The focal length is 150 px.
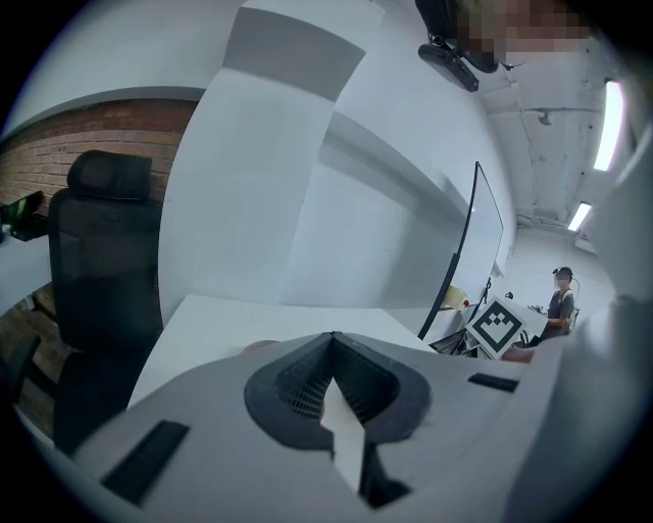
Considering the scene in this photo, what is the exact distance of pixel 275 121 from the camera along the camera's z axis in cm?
35.3

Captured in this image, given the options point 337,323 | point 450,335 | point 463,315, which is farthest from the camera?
point 450,335

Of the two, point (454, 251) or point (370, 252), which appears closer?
point (370, 252)

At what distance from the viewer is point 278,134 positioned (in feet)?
1.207

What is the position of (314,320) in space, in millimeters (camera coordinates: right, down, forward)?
(-42, 205, 490)

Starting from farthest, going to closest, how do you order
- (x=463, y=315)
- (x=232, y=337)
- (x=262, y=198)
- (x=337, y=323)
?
(x=463, y=315) > (x=337, y=323) > (x=262, y=198) > (x=232, y=337)

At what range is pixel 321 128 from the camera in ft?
1.331

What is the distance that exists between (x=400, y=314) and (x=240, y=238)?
121.4cm

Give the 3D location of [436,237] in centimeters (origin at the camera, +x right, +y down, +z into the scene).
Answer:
(84.8, -16.4, 105.2)

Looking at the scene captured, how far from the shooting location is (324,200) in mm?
655

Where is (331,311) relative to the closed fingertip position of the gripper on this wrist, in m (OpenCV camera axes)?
(0.007, 0.153, 0.475)

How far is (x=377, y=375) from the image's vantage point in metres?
0.060

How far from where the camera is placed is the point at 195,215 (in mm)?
348

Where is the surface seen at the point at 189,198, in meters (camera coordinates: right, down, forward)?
(-0.387, -0.168, 0.330)

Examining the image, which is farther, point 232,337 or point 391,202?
point 391,202

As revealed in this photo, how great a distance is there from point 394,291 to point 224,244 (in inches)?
40.10

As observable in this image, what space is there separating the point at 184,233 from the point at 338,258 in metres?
0.628

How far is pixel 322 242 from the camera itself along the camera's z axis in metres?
0.706

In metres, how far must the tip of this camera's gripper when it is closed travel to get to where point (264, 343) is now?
0.231

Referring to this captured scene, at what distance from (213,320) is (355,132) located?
80.6 cm

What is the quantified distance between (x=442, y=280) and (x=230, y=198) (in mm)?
1682

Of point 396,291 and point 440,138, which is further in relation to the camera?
point 396,291

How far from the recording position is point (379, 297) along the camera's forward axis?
3.169ft

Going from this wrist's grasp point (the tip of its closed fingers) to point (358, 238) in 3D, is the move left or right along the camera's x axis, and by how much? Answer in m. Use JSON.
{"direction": "right", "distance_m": 0.152}

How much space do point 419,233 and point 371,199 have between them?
479mm

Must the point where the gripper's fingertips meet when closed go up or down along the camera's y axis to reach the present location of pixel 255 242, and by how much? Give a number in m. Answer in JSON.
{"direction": "up", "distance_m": 0.101}

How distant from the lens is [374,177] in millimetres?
712
